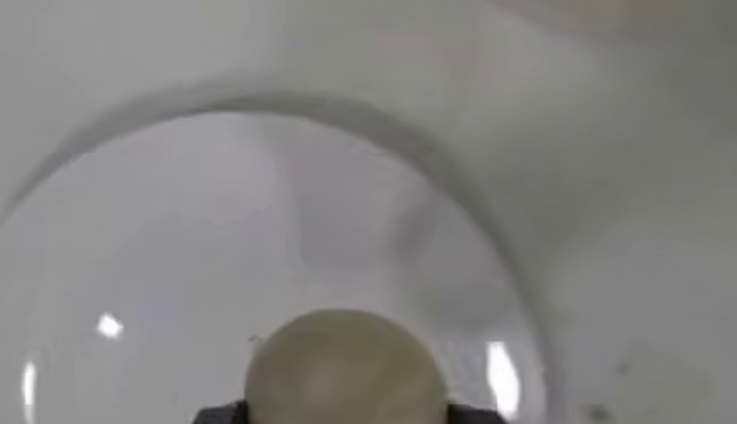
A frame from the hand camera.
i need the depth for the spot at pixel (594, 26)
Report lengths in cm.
Close to 37.2 cm.
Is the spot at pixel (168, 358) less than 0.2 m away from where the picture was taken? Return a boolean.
False
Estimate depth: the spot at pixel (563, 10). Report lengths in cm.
Looks like 36.9 cm.
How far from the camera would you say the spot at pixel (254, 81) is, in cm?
34.3 cm, roughly.
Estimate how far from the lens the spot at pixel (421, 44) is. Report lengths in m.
Depth: 0.357 m.
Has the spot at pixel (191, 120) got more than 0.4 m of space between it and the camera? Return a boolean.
False
